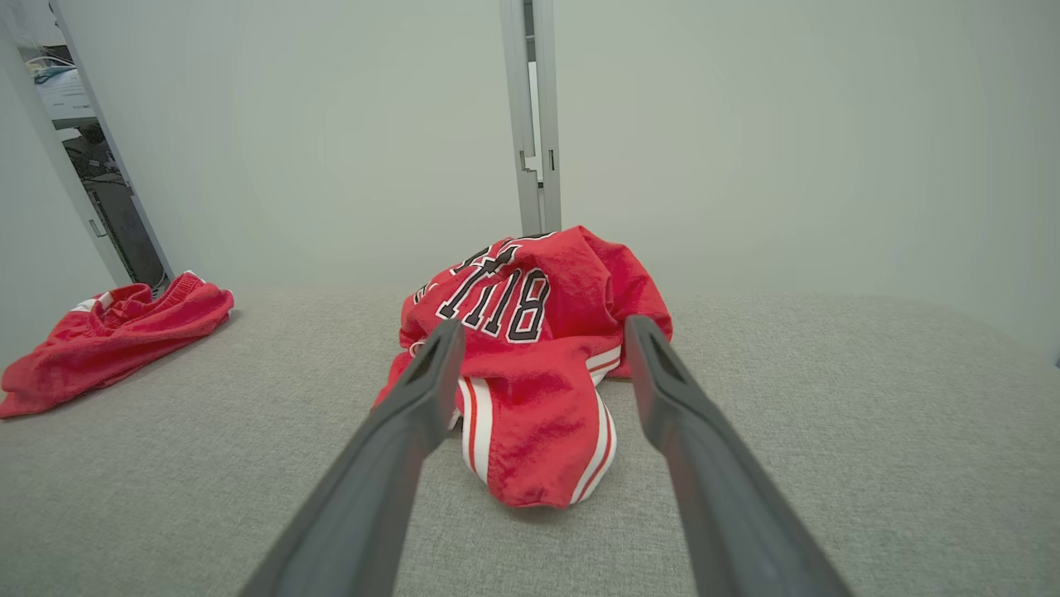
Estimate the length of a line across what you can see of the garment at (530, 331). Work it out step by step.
Real size ~ 17.6 cm
Opposite edges: (468, 466), (580, 227)
Apparent size = sqrt((580 - 468)**2 + (466 - 227)**2) = 264 px
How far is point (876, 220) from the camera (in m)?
0.664
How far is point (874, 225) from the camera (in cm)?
66.7
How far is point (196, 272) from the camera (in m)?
1.026
